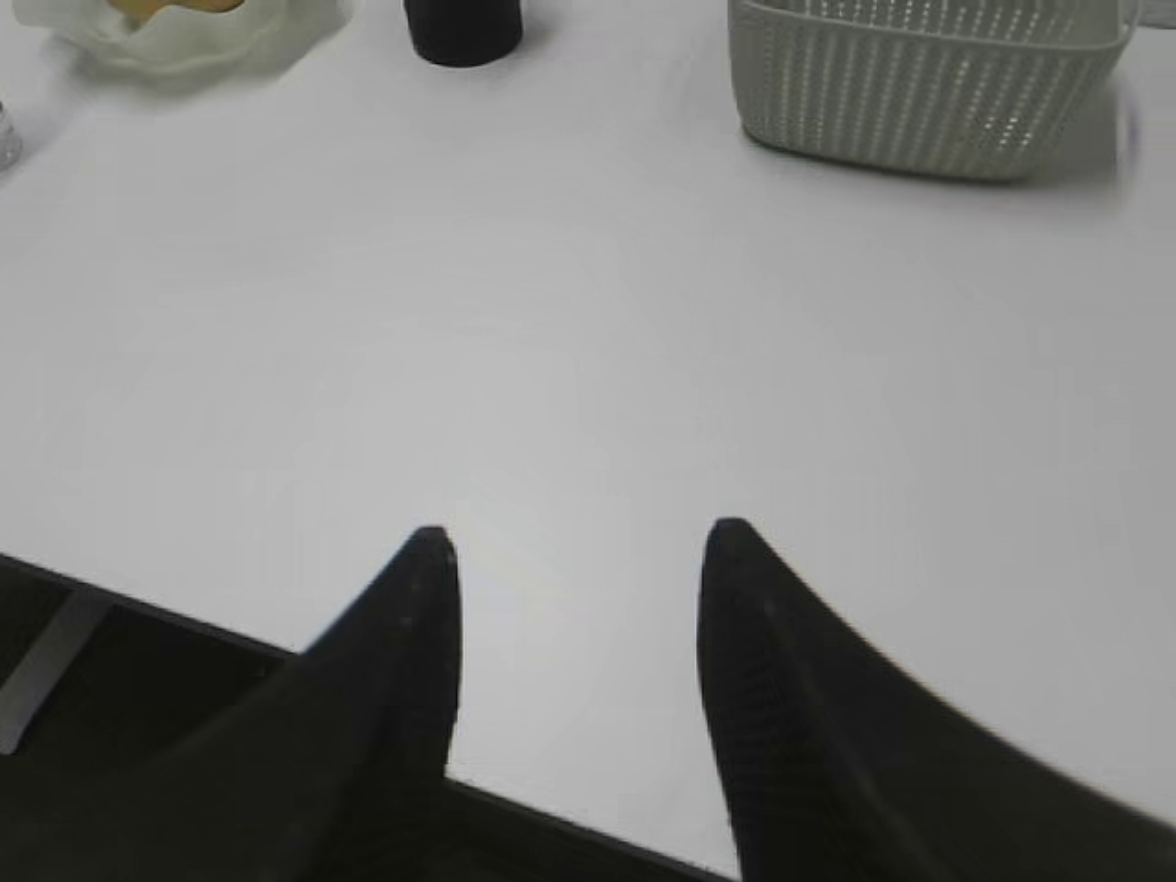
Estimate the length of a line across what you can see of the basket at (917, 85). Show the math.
Physical size ≈ 18.0 cm
Edges: (734, 90), (1096, 90)
Size in pixels = 1096 − 734 = 362 px
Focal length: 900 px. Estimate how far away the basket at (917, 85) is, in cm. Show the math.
Depth = focal length × physical size / size in pixels = 900 × 18.0 / 362 = 44.8 cm
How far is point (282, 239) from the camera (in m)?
0.501
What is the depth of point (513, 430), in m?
0.411
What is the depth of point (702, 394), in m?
0.418
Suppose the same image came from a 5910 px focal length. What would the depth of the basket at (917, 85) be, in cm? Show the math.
Depth = focal length × physical size / size in pixels = 5910 × 18.0 / 362 = 293.9 cm
